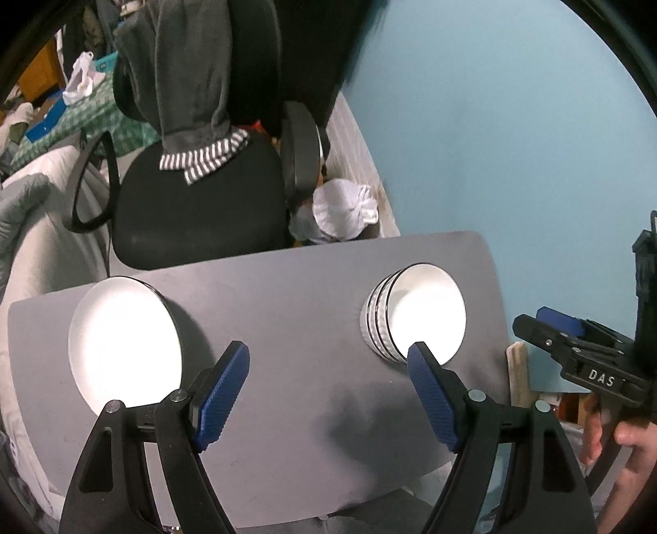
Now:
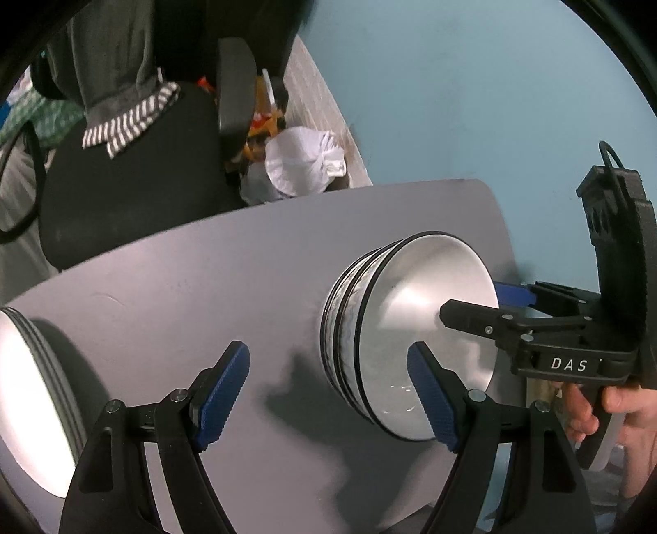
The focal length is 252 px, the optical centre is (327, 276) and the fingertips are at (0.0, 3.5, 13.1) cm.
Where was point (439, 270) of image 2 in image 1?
[432, 291]
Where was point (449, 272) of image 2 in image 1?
[438, 296]
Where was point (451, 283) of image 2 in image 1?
[439, 305]
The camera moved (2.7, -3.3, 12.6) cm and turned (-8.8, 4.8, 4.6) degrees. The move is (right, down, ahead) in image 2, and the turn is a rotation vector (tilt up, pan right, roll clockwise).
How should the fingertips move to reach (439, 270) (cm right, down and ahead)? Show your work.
Match in image 1: (432, 291)
Lens distortion: too large to triangulate
Estimated depth: about 14.1 cm
Right of the camera: about 6.7 cm
Down from the camera: about -0.4 cm
From the fingertips = (right, down, depth) - fingertips = (6.7, -0.4, 14.1) - (0.0, 3.5, 13.1) = (6.7, -3.9, 1.0) cm
If I closed now, would that point be between the fingertips? no
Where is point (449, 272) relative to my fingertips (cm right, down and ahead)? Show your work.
Match in image 1: (438, 296)
Lens distortion: too large to triangulate
Estimated depth: about 13.8 cm
Right of the camera: about 7.3 cm
Down from the camera: about -0.2 cm
From the fingertips = (right, down, depth) - fingertips = (7.3, -0.2, 13.8) - (0.0, 3.5, 13.1) = (7.3, -3.7, 0.7) cm
If I closed now, would that point be between the fingertips? no
